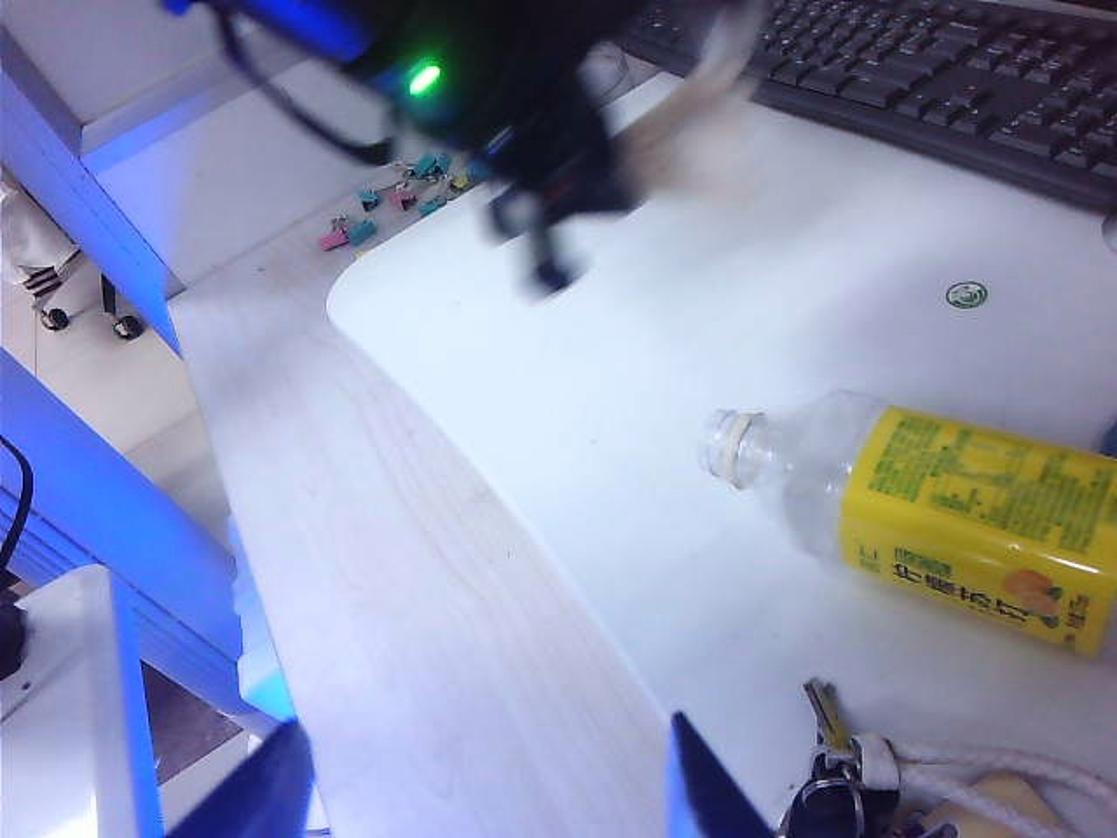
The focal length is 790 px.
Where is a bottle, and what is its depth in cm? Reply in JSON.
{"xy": [990, 522], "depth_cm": 25.1}
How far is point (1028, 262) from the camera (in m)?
0.394
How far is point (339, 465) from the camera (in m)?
0.538
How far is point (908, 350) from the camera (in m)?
0.382
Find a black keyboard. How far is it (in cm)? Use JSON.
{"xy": [1002, 91], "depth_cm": 44.4}
